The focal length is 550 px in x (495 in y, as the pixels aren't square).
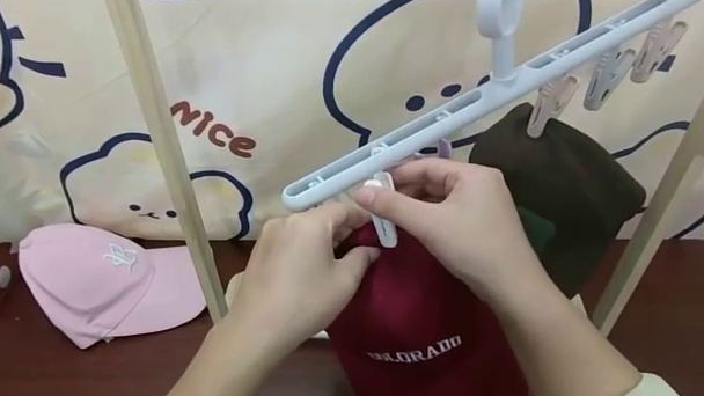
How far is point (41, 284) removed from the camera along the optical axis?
1.991ft

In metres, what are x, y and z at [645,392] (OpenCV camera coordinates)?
(0.167, 0.123, 0.311)

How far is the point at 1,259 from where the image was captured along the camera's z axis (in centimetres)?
69.6

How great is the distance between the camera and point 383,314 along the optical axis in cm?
41.1

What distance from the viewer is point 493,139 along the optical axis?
52.4 centimetres

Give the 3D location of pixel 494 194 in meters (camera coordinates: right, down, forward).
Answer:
(0.091, -0.002, 0.359)

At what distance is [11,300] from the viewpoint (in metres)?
0.690

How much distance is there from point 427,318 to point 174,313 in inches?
15.20

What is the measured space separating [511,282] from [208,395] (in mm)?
197

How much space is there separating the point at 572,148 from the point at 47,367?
60.8 cm

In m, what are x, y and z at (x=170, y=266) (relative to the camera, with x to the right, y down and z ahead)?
(-0.234, 0.098, 0.699)

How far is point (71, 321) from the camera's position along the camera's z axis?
2.008 feet

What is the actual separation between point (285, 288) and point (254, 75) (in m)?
0.320

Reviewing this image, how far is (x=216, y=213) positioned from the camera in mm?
690

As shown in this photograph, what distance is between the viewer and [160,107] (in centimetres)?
43.0

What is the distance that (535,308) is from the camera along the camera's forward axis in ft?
1.086

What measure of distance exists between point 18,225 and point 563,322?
0.682 metres
